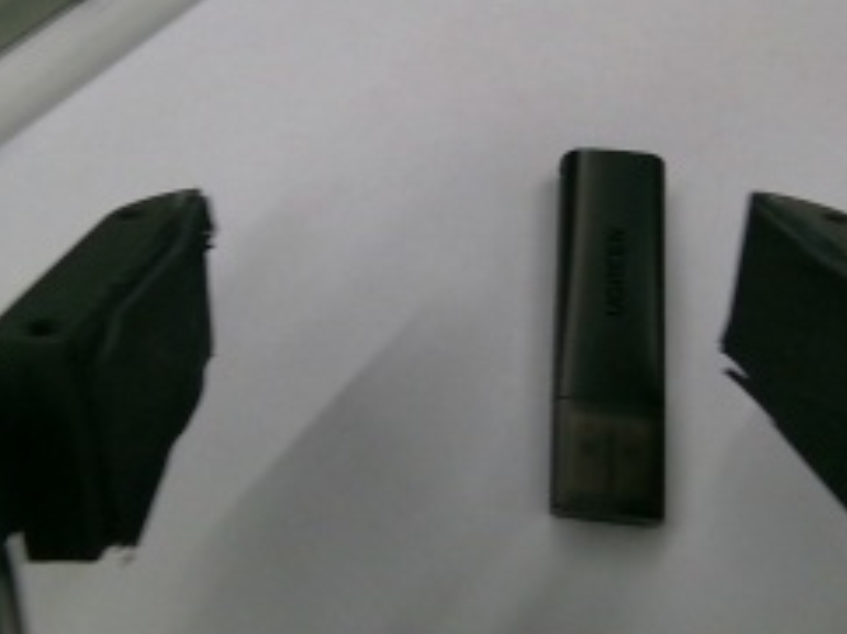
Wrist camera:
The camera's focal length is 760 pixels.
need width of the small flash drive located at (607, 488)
Roughly 1.6 centimeters
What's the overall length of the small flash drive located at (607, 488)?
Roughly 6.1 centimeters
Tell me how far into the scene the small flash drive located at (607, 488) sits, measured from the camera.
Roughly 10.9 centimeters
